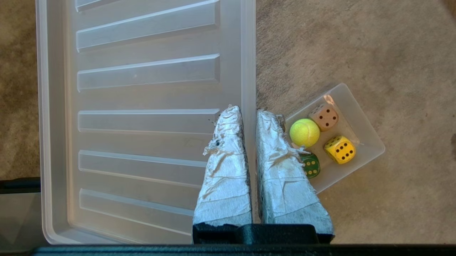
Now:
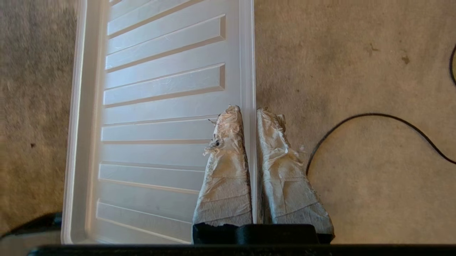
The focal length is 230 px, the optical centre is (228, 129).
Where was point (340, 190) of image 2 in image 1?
[350, 240]
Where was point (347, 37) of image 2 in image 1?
[377, 89]
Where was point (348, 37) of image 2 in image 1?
[378, 89]
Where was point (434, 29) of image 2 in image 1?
out of view
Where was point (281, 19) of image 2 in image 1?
[315, 61]
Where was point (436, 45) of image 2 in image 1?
out of view
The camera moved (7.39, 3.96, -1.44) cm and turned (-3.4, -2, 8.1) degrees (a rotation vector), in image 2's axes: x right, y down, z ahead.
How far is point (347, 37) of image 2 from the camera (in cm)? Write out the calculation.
In image 1: (377, 89)
Lens distortion: small
Without the rotation = (377, 89) rotated by (3.4, 2, -8.1) degrees = (383, 52)
Shift in x = 383 - 347 = 36 px
Pixels from centre = 383 - 228 = 155 px
Depth = (focal length × move right - pixels from centre × move ahead) / shift = (230 × 7.39 - 155 × (-1.44)) / 36 = (1699.7 - (-223.2)) / 36 = 1922.9 / 36 = 53.4 cm
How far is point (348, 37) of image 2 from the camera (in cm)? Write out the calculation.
In image 1: (378, 89)
Lens distortion: small
Without the rotation = (378, 89) rotated by (3.4, 2, -8.1) degrees = (384, 51)
Shift in x = 384 - 348 = 36 px
Pixels from centre = 384 - 228 = 156 px
Depth = (focal length × move right - pixels from centre × move ahead) / shift = (230 × 7.39 - 156 × (-1.44)) / 36 = (1699.7 - (-224.64)) / 36 = 1924.34 / 36 = 53.5 cm
